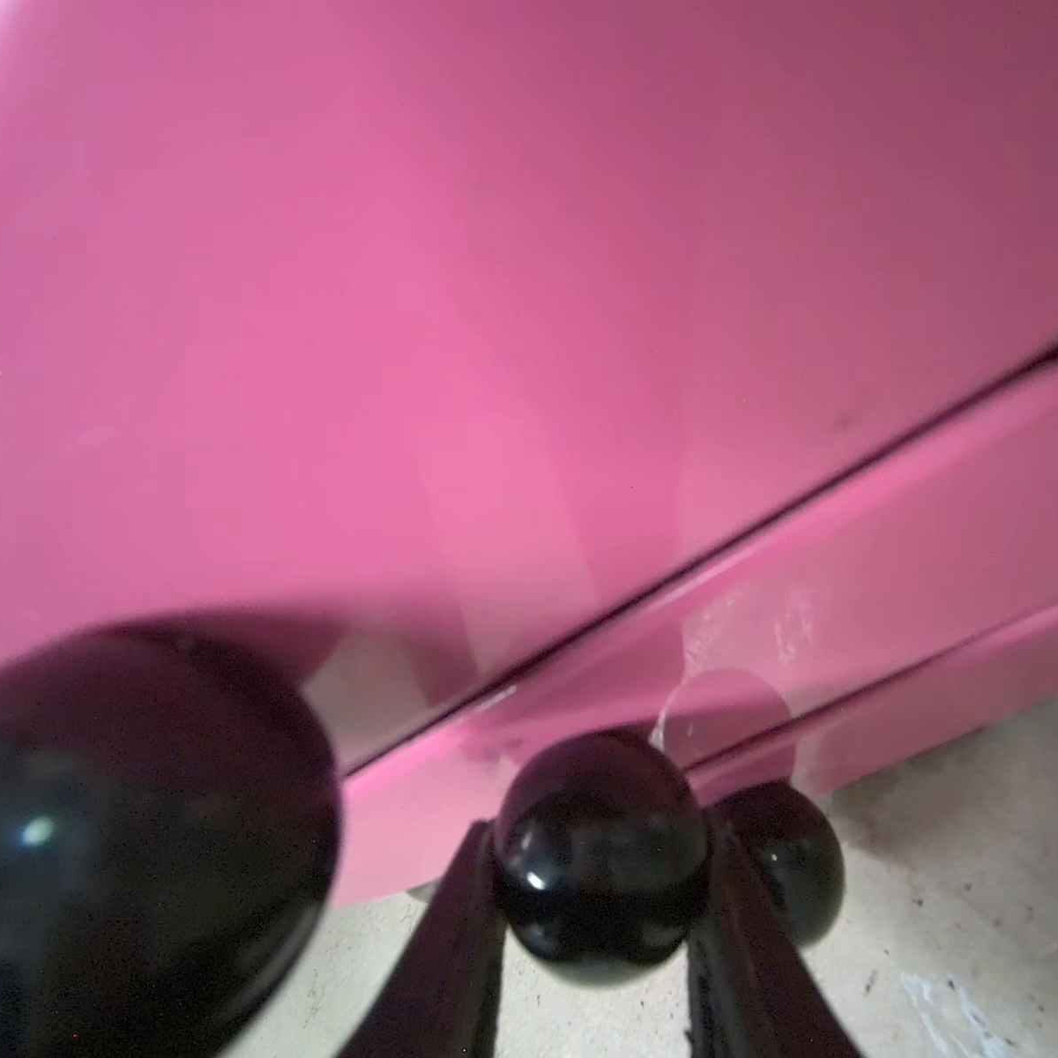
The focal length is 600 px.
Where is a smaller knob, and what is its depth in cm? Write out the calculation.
Location: (599, 831)
Endpoints: (498, 866), (708, 851)
Apparent span = √((708 − 498)² + (866 − 851)²) = 211 px
Real span ≈ 2.7 cm
Depth = focal length × real span ÷ apparent span = 600 × 2.7 ÷ 211 = 7.7 cm
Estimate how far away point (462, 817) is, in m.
0.099
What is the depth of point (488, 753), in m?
0.081
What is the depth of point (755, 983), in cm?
6.4
